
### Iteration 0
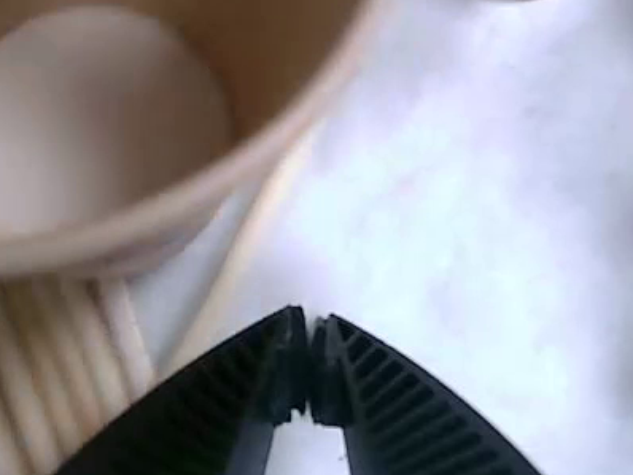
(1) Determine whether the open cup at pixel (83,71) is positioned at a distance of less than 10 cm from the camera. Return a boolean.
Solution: False

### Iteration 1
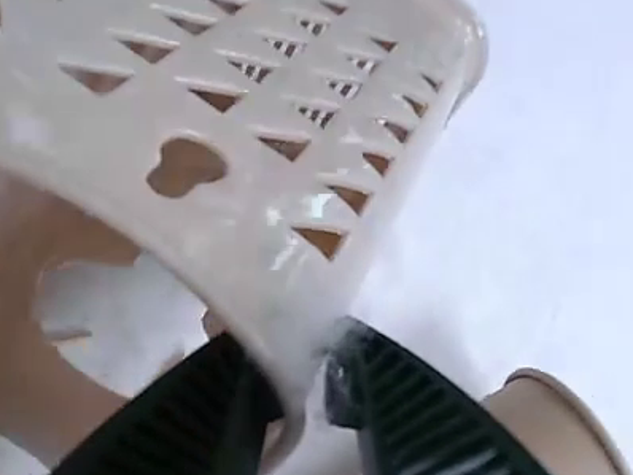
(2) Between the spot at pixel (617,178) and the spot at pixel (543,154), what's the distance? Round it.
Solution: Approx. 4 cm.
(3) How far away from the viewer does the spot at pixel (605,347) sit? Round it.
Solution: Approx. 29 cm.
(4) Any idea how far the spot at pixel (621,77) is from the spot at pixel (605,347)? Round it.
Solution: Approx. 13 cm.

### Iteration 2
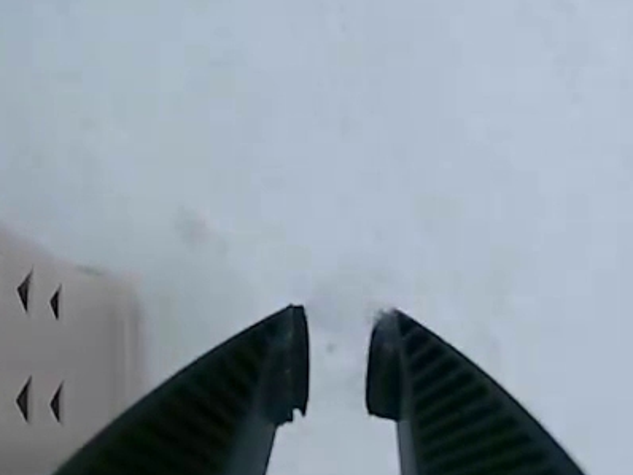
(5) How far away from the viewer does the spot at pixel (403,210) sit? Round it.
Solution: Approx. 24 cm.

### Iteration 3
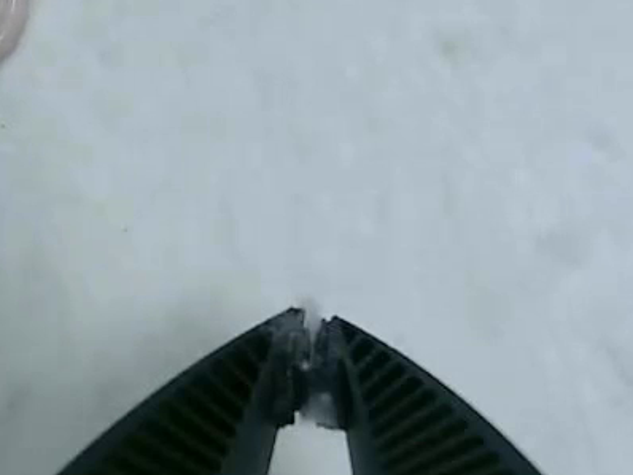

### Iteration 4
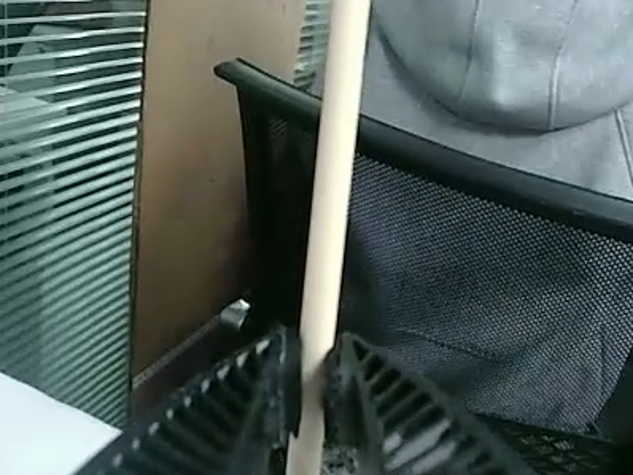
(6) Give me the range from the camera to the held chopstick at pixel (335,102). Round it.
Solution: Approx. 14 cm.
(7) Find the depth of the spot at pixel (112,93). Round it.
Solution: Approx. 100 cm.
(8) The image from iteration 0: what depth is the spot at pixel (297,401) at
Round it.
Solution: Approx. 13 cm.
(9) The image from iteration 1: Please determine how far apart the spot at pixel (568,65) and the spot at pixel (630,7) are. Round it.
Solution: Approx. 5 cm.
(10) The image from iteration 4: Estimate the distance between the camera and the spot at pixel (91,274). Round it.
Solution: Approx. 109 cm.
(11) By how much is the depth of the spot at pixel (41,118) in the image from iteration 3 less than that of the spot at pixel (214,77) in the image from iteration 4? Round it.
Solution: 97 cm.
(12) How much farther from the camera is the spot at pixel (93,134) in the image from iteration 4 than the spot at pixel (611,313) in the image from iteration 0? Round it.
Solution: 85 cm.
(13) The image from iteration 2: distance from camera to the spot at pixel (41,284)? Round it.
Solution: Approx. 19 cm.
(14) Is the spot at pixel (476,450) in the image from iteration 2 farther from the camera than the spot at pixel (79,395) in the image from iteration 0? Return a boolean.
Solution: False
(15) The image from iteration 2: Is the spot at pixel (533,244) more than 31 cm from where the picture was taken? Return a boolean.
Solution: False
